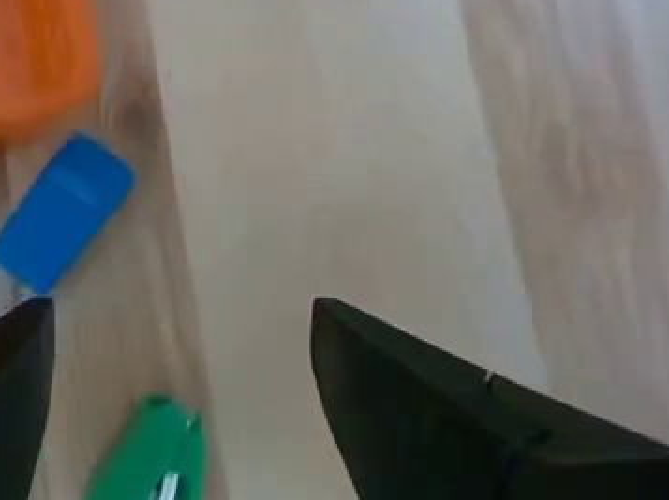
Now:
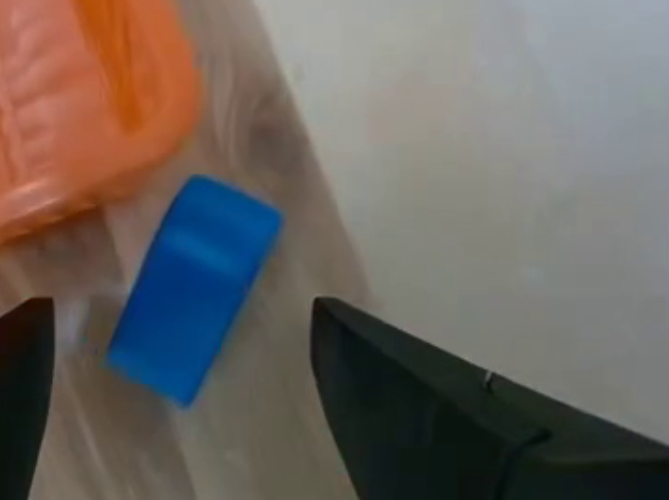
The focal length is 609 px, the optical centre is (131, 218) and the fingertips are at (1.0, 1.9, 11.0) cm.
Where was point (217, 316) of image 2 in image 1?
[79, 237]
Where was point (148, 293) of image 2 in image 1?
[31, 213]
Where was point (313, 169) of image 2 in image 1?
[164, 146]
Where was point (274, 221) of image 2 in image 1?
[131, 178]
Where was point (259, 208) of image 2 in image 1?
[122, 166]
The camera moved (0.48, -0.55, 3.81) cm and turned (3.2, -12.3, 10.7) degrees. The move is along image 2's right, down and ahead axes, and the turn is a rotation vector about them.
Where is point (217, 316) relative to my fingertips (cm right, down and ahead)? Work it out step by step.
In image 1: (79, 237)
Lens distortion: small
Without the rotation = (79, 237) rotated by (-3.2, 12.3, -10.7) degrees = (217, 268)
Shift in y = 268 - 316 = -48 px
Pixels from centre = 268 - 218 = 50 px
Depth = (focal length · move down - pixels from centre · move ahead) / shift = (609 · (-0.55) - 50 · 3.81) / (-48) = (-334.95 - 190.5) / (-48) = -525.45 / (-48) = 10.9 cm
Right of the camera = (x - centre x) · depth / focal length = (217 - 131) · 10.9 / 609 = 1.5 cm
Down from the camera = (y - centre y) · depth / focal length = (316 - 218) · 10.9 / 609 = 1.8 cm
From the fingertips = (right, down, depth) - fingertips = (1.5, 1.8, 10.9) - (1.0, 1.9, 11.0) = (0.5, -0.1, -0.1) cm
Between the fingers? yes
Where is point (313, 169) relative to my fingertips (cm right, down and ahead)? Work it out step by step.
In image 1: (164, 146)
Lens distortion: small
Without the rotation = (164, 146) rotated by (-3.2, 12.3, -10.7) degrees = (286, 161)
Shift in x = 286 - 313 = -27 px
Pixels from centre = 286 - 131 = 155 px
Depth = (focal length · move right - pixels from centre · move ahead) / shift = (609 · 0.48 - 155 · 3.81) / (-27) = (292.32 - 590.55) / (-27) = -298.23 / (-27) = 11.0 cm
Right of the camera = (x - centre x) · depth / focal length = (313 - 131) · 11.0 / 609 = 3.3 cm
Down from the camera = (y - centre y) · depth / focal length = (169 - 218) · 11.0 / 609 = -0.9 cm
From the fingertips = (right, down, depth) - fingertips = (3.3, -0.9, 11.0) - (1.0, 1.9, 11.0) = (2.3, -2.8, 0.0) cm
Between the fingers? no
